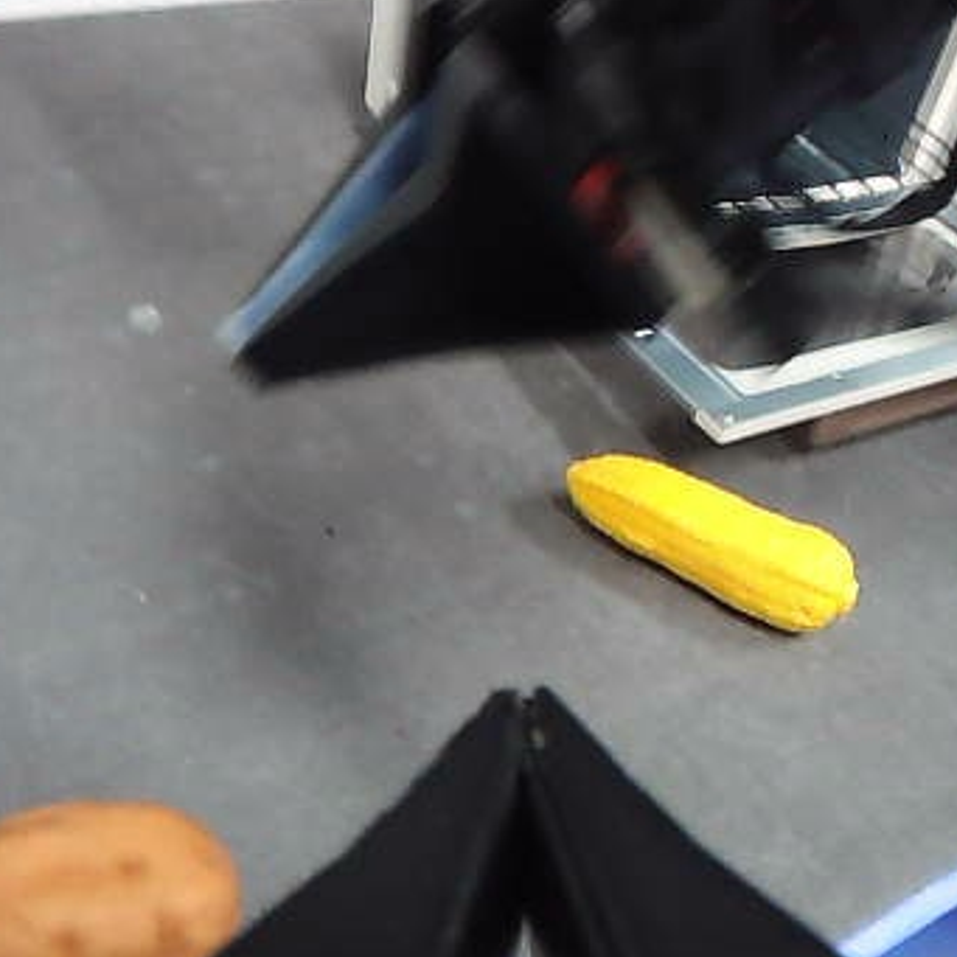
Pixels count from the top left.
Panning which way, left or right, would bring the yellow ridged cob through the centre of the view before it exits?

Right

To make the centring error on the yellow ridged cob worse, should the camera be rotated left or right?

Left

